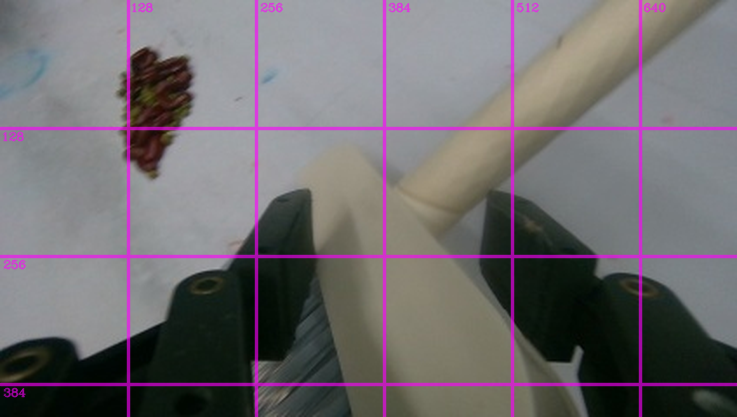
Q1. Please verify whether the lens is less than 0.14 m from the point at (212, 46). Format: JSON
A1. {"answer": false}

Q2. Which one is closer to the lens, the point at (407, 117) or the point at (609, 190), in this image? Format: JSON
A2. {"answer": "point at (609, 190)"}

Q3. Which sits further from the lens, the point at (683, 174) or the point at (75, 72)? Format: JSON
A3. {"answer": "point at (75, 72)"}

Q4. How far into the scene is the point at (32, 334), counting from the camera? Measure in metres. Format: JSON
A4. {"answer_m": 0.19}

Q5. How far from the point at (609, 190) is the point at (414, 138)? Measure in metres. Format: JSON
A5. {"answer_m": 0.09}

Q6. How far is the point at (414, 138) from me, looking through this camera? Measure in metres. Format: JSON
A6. {"answer_m": 0.19}

